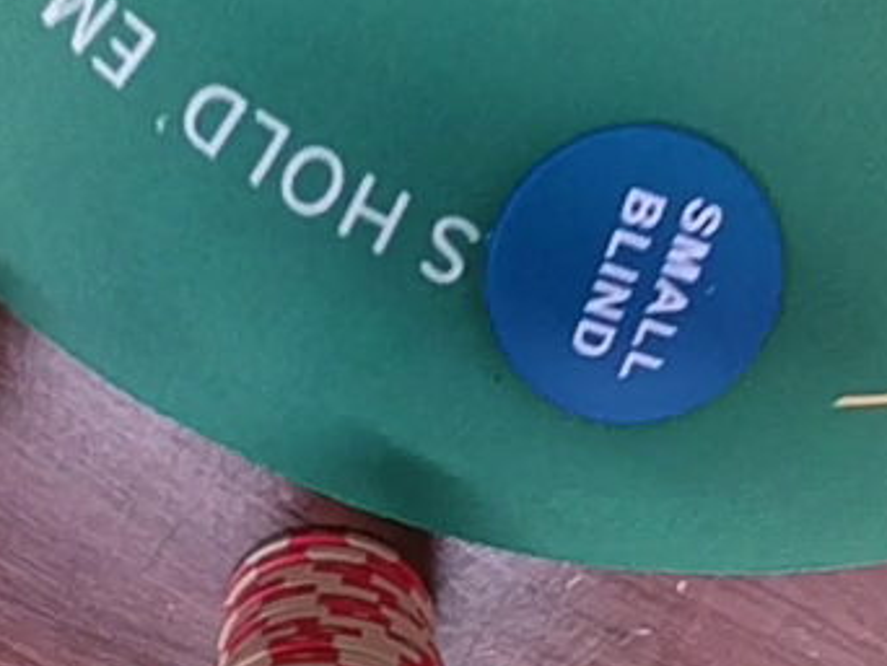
<question>Check whether the width of the blue disc button located at x=636, y=250 is under 2.1 centimeters. True or false?</question>
<answer>false</answer>
<question>How far is the blue disc button located at x=636, y=250 from me, looking through this camera?</question>
<answer>about 13.6 centimeters</answer>
